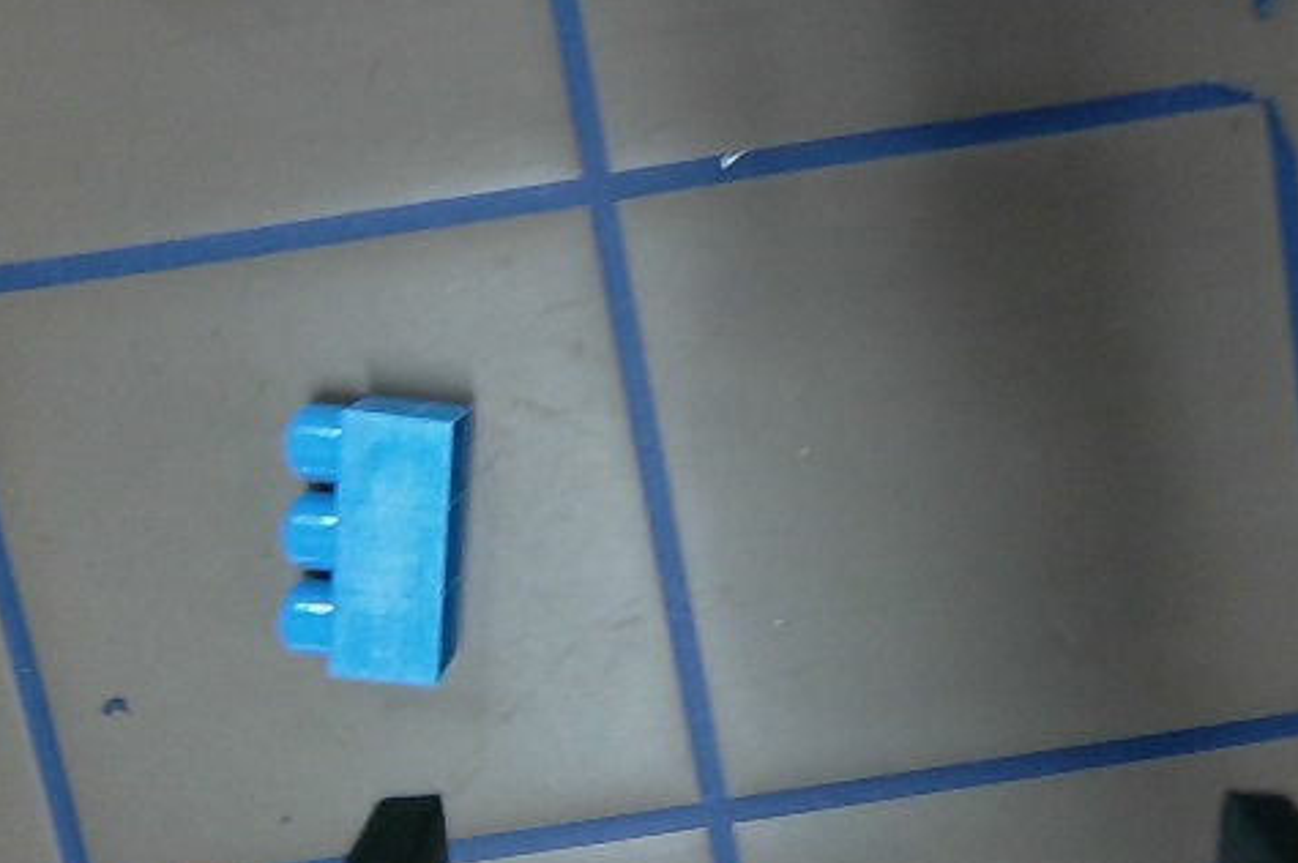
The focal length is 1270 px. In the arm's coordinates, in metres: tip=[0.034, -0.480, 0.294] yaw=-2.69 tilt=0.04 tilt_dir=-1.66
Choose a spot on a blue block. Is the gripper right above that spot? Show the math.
Blue block: pixel (381, 536)
Going straight down, the gripper lands at: (768, 454)
Error right in the image ≈ -0.132 m
Error up in the image ≈ -0.020 m
Image right, in the arm's axes = (cos(yaw), sin(yaw)) = (cos(-2.69), sin(-2.69)) = (-0.900, -0.436)
Image up, in the arm's axes = (-sin(yaw), cos(yaw)) = (0.436, -0.900)
Move = error right × image right + error up × image up = -0.132 × (-0.900, -0.436) + (-0.020) × (0.436, -0.900) = (0.110, 0.076) m
Target = tip + move = (0.034, -0.480) + (0.110, 0.076) = (0.144, -0.404) m
Length of the move = √(0.110² + 0.076²) = 0.134 m
Lined up (within 0.02 m)? 0.134 ≥ 0.02, so no
